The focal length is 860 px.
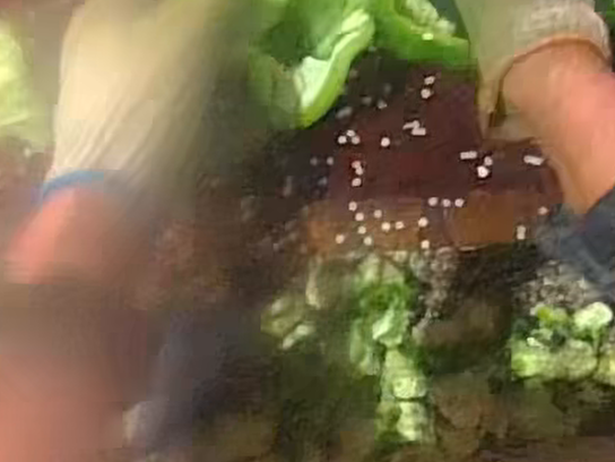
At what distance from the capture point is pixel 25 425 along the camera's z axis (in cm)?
29.7

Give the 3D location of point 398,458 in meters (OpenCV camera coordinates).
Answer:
(0.079, 0.197, 0.732)

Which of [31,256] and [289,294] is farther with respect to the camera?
[289,294]

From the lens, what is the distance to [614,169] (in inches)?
13.79

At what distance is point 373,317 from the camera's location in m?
0.74

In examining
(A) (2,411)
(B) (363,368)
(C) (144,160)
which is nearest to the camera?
(A) (2,411)

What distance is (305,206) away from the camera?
74.7cm

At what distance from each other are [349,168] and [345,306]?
11.8 cm

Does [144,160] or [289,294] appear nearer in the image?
[144,160]

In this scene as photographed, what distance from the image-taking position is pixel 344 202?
0.74 meters

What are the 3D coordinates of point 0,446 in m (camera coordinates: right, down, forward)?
(-0.106, 0.074, 0.292)

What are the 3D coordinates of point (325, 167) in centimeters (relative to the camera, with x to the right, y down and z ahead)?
(1.5, -5.3, 73.9)

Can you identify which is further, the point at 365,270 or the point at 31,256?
the point at 365,270

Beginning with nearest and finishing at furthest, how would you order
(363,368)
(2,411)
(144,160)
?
(2,411) → (144,160) → (363,368)

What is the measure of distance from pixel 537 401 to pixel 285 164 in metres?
0.30

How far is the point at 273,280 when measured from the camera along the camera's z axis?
74.1 cm

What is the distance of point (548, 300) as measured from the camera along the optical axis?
79.0 cm

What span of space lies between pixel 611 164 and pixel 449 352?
42.9 cm

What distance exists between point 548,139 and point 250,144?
1.295 ft

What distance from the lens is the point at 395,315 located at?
2.464 ft

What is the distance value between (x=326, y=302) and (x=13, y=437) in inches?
18.35

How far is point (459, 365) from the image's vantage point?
755 mm

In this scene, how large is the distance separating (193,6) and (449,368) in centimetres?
46.7
